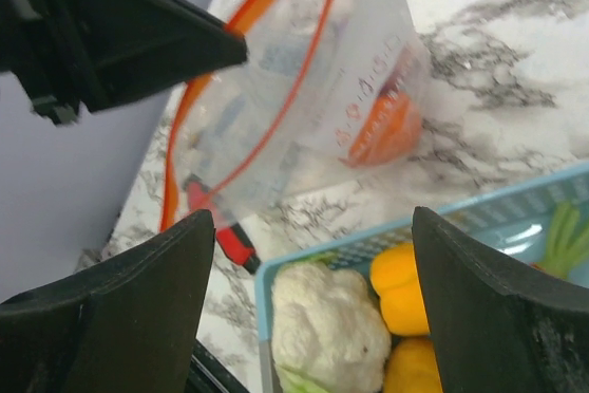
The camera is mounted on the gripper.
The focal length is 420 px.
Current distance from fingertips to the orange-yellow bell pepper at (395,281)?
~18.3 cm
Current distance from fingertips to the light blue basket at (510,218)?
~22.2 cm
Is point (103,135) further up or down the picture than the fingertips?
up
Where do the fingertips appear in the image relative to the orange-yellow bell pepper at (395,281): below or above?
above
